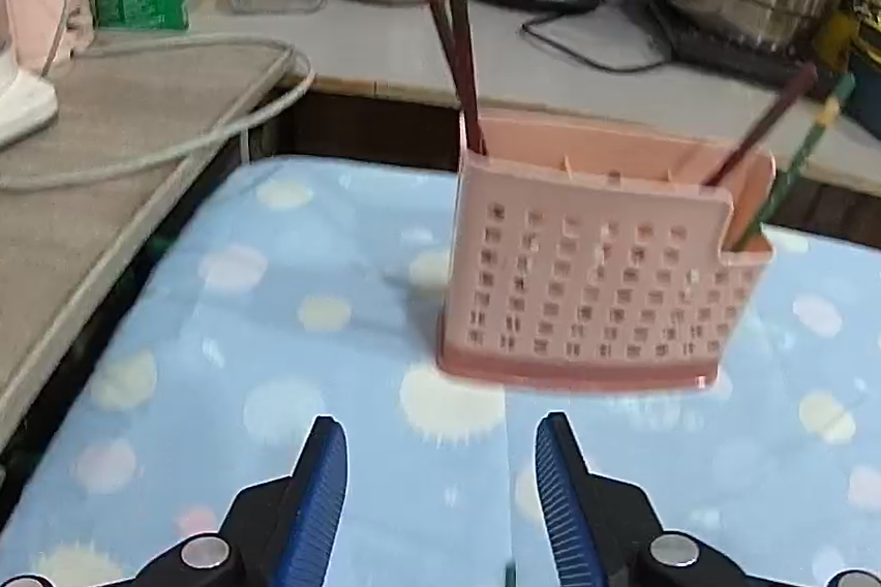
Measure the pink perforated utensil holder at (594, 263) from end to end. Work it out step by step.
Real size ≈ 15.6 cm
Endpoints: (594, 388), (625, 126)
Apparent size = √((625 - 594)² + (388 - 126)²) = 264 px
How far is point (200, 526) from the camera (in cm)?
27.9
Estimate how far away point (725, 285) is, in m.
0.332
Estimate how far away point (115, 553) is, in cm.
25.9
